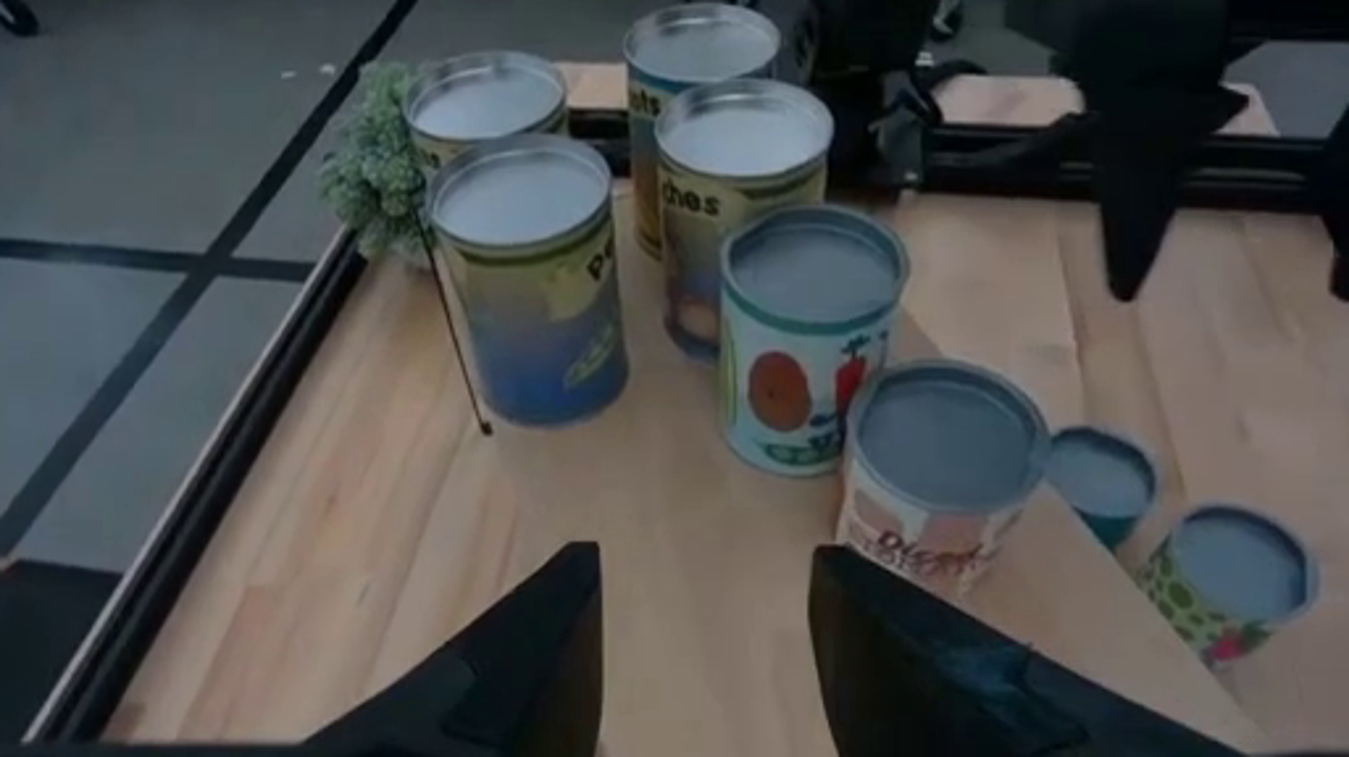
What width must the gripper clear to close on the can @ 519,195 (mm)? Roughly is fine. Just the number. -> 59
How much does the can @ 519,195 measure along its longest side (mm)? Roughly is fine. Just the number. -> 112
